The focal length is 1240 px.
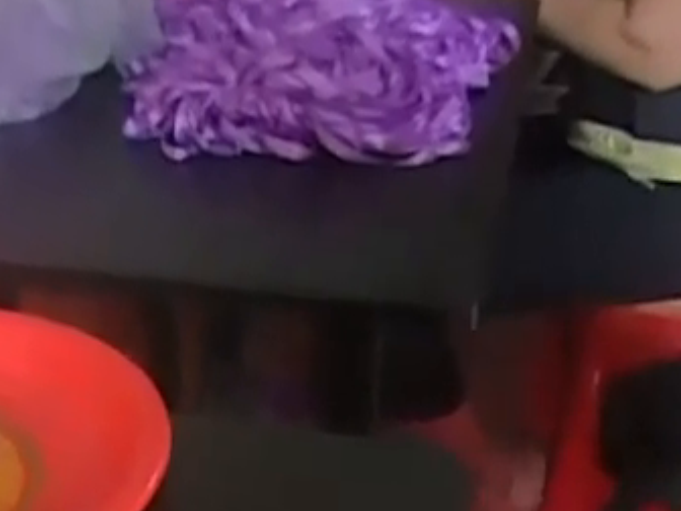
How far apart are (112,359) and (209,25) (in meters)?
0.500

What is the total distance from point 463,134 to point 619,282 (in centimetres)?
51.1

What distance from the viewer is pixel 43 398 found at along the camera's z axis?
533 mm

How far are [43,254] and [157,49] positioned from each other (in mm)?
196

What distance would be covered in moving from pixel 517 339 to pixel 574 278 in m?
0.126

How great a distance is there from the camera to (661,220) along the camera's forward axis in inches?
51.67

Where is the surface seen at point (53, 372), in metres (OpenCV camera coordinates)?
(-0.127, 0.051, 0.537)

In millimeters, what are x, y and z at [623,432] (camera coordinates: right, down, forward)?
(230, 146, 1032)

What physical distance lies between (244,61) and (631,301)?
668mm

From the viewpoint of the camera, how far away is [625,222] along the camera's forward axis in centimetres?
128.7

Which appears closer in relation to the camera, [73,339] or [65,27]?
[73,339]

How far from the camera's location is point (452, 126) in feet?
2.940

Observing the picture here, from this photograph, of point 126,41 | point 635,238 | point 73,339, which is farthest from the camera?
point 635,238

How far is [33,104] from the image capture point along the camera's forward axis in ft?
2.913

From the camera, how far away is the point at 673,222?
1.328 m

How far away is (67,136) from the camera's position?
895 millimetres

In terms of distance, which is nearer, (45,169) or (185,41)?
(45,169)

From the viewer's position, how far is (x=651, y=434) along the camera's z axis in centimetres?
103.3

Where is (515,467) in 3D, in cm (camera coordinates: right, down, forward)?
(20.6, 25.0, 147.6)

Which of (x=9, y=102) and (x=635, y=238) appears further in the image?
(x=635, y=238)

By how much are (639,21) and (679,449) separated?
0.448 metres

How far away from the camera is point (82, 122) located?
0.901 metres

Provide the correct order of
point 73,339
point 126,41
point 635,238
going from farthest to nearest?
1. point 635,238
2. point 126,41
3. point 73,339
